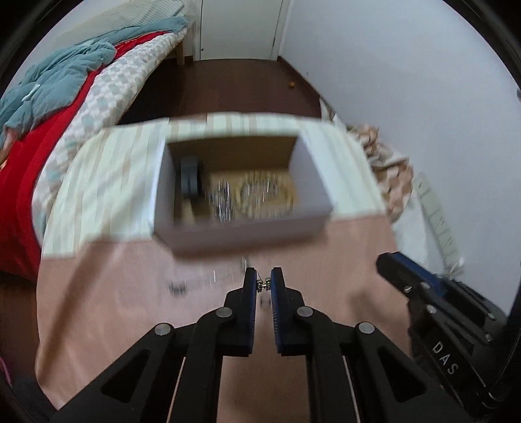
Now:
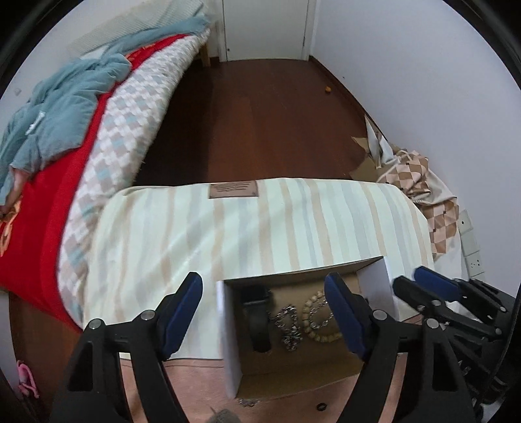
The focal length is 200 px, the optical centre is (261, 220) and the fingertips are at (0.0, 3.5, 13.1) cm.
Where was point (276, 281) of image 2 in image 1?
[214, 159]
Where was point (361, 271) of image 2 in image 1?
[290, 162]
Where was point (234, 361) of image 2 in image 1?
[168, 214]
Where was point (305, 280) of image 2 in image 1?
[240, 167]
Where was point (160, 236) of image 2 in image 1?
[126, 149]
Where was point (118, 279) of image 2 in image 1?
[84, 184]
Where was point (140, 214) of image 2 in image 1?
[113, 140]
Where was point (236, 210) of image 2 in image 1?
[188, 128]
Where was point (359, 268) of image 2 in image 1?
[287, 157]
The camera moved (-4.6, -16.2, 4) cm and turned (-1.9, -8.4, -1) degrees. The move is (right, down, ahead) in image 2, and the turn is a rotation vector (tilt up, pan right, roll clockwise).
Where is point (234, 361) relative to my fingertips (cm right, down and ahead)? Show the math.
In image 1: (168, 214)
Lens distortion: too large to triangulate
Depth by eye ≈ 16.7 cm
Right of the camera ≈ -2.8 cm
Down from the camera ≈ 14.5 cm
Offset = (right, down, depth) - fingertips = (-2.8, 14.5, 16.7) - (0.0, 3.5, 13.1) = (-2.8, 11.0, 3.6) cm
Between the fingers? no
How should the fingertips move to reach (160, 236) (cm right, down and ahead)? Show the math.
In image 1: (126, 149)
Lens distortion: too large to triangulate
Depth by eye ≈ 26.4 cm
Right of the camera ≈ -14.7 cm
Down from the camera ≈ 2.2 cm
Offset = (right, down, depth) - fingertips = (-14.7, 2.2, 26.4) - (0.0, 3.5, 13.1) = (-14.7, -1.3, 13.3) cm
Between the fingers? no
